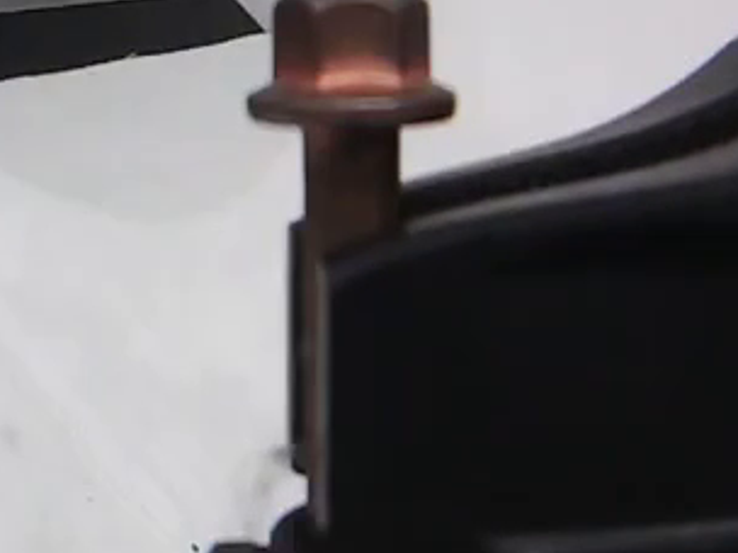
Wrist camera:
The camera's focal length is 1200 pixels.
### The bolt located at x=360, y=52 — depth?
It's roughly 9.6 cm from the lens.

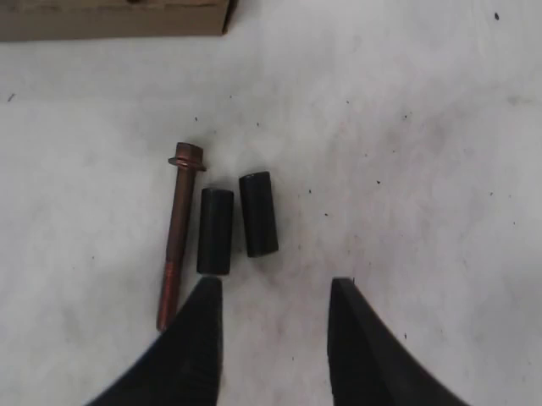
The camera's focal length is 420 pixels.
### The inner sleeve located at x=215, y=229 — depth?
It's roughly 19.8 cm from the lens.

